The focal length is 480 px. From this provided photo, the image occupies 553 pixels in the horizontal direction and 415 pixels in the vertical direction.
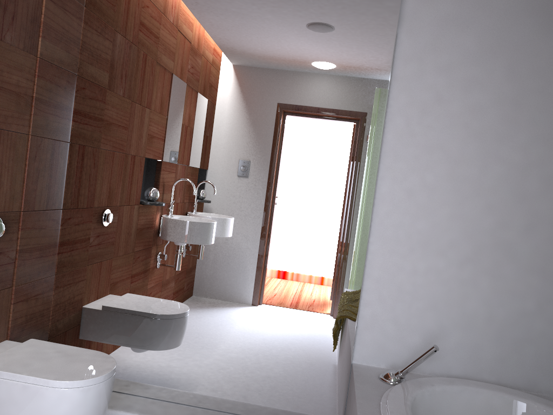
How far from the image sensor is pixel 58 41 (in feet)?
6.79

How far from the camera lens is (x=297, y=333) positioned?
2.15m

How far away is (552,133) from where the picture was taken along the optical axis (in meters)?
2.02

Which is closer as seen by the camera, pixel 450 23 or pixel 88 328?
pixel 450 23

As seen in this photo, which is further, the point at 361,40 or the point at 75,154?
the point at 75,154

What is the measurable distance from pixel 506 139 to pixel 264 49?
1.12 metres

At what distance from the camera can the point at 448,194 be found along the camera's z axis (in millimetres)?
2078

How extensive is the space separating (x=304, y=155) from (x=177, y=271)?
0.79m

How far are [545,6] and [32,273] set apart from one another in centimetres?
248

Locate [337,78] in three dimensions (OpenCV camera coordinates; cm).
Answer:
(27, -57, 210)

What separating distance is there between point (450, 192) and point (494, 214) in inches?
8.1

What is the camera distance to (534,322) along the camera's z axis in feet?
6.72

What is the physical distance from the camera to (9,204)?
1910 millimetres

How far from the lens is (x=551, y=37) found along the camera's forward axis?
2.01m

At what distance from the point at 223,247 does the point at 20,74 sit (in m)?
1.08

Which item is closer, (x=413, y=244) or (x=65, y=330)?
(x=413, y=244)

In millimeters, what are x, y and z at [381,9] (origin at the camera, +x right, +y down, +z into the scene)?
(454, -856, 2071)

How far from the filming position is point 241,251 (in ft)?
7.13

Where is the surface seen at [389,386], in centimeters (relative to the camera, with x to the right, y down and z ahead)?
(46, 72, 193)

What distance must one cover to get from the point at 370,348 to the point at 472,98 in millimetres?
1178

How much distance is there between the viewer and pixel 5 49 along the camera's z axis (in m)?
1.77
